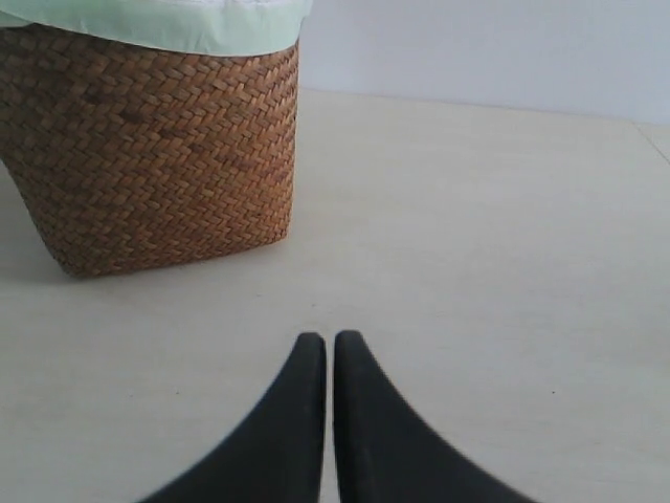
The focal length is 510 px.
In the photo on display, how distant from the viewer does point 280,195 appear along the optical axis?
0.377 metres

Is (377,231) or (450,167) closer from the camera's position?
(377,231)

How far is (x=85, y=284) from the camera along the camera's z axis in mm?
352

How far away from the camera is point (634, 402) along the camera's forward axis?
32.1cm

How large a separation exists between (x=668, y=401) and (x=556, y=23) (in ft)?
1.480

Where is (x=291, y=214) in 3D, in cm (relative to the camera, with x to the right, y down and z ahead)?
(-3.6, -1.4, 43.8)

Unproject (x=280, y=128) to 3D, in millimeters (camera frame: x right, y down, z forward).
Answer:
(-36, -68, 342)

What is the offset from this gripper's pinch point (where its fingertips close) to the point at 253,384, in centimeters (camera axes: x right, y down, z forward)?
(-4.6, 5.7, 18.2)

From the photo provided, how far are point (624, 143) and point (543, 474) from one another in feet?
1.524

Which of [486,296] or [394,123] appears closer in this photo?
[486,296]

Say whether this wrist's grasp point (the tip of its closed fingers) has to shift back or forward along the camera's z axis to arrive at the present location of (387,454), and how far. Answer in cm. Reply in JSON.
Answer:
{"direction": "back", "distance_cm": 5.0}

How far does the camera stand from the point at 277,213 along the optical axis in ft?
1.259

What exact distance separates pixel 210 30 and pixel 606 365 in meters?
0.317

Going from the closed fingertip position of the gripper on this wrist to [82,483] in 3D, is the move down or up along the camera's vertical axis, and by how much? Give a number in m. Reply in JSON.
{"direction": "down", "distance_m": 0.088}

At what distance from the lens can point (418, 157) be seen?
544mm

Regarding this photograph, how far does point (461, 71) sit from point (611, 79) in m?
0.186

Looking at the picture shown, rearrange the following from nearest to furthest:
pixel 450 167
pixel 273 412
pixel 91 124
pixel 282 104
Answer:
1. pixel 273 412
2. pixel 91 124
3. pixel 282 104
4. pixel 450 167

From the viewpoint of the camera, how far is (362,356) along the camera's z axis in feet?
0.329

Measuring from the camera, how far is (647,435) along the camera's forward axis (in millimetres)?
305

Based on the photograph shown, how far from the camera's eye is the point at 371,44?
2.077 ft

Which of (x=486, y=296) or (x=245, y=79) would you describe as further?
(x=486, y=296)

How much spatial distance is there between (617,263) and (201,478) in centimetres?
43.4

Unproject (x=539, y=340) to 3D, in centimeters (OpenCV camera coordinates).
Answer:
(14.0, 7.4, 35.4)

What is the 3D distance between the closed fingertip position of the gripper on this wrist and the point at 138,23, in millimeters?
202

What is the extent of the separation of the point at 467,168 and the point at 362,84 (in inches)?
8.22

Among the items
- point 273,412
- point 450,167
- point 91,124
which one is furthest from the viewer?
point 450,167

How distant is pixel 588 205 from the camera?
0.488m
